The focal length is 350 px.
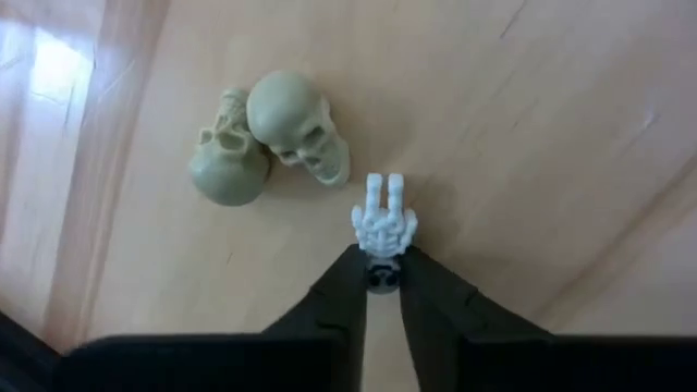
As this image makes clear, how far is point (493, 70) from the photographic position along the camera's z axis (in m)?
0.088

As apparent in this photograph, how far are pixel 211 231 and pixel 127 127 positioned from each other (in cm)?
4.7

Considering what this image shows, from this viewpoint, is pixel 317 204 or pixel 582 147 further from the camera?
pixel 317 204

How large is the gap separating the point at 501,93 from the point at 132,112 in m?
0.118

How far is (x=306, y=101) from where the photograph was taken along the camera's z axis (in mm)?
90

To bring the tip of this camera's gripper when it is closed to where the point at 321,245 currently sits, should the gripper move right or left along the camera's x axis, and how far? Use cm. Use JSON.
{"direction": "left", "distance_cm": 2.0}

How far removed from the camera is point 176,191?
0.126 meters

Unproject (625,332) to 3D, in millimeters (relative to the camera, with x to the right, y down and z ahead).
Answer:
(78, 38, 100)

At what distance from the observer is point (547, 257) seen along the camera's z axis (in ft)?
0.325

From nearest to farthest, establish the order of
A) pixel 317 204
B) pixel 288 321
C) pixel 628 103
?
pixel 288 321, pixel 628 103, pixel 317 204

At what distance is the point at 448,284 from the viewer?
0.078 meters

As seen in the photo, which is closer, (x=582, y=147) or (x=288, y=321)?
(x=288, y=321)

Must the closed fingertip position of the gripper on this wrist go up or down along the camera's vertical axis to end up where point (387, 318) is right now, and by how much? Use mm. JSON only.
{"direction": "down", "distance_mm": 21}

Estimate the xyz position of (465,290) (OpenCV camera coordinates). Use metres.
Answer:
(0.024, 0.019, 0.075)

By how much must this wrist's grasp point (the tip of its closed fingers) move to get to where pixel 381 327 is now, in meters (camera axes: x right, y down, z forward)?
(0.000, 0.025, 0.011)

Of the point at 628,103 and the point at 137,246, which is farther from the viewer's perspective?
the point at 137,246

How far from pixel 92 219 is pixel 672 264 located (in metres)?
0.196

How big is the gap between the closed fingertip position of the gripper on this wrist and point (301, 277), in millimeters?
32

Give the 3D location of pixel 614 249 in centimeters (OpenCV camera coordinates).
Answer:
(7.1, 1.4, 9.4)

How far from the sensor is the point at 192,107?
114mm

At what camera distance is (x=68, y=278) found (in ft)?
0.517

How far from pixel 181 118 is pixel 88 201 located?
0.199 feet

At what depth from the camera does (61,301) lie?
164 millimetres

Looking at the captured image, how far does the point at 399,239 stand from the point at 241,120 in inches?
2.21

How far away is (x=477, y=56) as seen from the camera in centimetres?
8.8

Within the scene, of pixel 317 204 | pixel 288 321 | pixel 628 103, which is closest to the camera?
pixel 288 321

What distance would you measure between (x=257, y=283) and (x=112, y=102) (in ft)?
0.266
